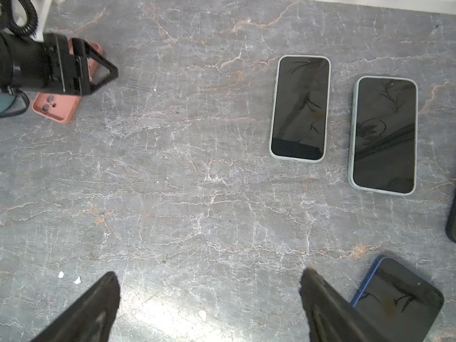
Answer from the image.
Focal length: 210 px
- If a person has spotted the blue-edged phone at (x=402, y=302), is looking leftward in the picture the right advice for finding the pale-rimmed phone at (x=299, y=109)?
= yes
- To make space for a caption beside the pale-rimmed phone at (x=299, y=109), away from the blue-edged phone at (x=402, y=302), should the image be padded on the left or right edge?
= left
